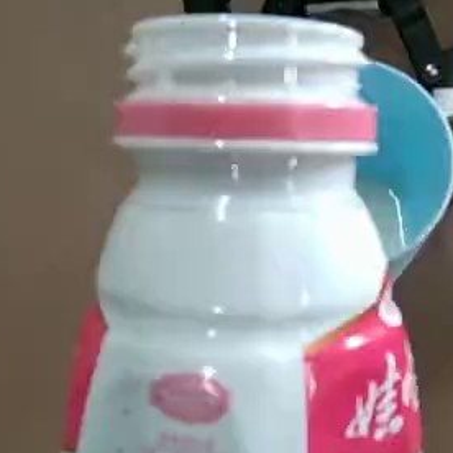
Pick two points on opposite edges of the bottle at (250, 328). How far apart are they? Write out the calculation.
Physical size ≈ 4.7 cm
Opposite edges: (84, 328), (402, 328)
Size in pixels = 402 - 84 = 318 px
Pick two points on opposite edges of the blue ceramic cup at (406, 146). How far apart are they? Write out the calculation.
Physical size ≈ 6.6 cm
Opposite edges: (406, 76), (406, 266)
Size in pixels = 266 - 76 = 190 px
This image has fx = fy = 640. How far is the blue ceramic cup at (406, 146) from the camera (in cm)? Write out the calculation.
Distance from the camera = focal length · physical size / size in pixels = 640 · 6.6 / 190 = 22.2 cm
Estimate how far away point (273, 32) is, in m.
0.085
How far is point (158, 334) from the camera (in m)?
0.085
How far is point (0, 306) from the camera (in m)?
0.277
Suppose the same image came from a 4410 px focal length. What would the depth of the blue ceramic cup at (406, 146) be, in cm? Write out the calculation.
Distance from the camera = focal length · physical size / size in pixels = 4410 · 6.6 / 190 = 153.2 cm
